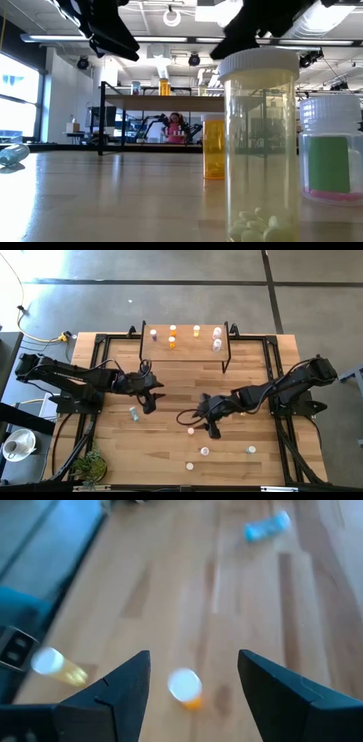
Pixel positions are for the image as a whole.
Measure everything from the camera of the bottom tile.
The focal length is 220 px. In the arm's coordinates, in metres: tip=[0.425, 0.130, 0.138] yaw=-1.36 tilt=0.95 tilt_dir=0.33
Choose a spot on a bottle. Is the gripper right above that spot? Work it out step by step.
Bottle: at (185, 686)
Where the gripper would land: (209, 712)
Error right in the image: about -0.017 m
Error up in the image: about 0.011 m
Image right, in the arm's axes = (cos(yaw), sin(yaw)) = (cos(-1.36), sin(-1.36)) = (0.209, -0.978)
Image up, in the arm's axes = (-sin(yaw), cos(yaw)) = (0.978, 0.209)
Move = error right * image right + error up * image up = -0.017 * (0.209, -0.978) + 0.011 * (0.978, 0.209) = (0.007, 0.019) m
Target = tip + move = (0.425, 0.130) + (0.007, 0.019) = (0.432, 0.149) m
Length of the move = sqrt(0.007^2 + 0.019^2) = 0.02025 m
Lined up (within 0.02 m)? 0.02025 >= 0.02, so no
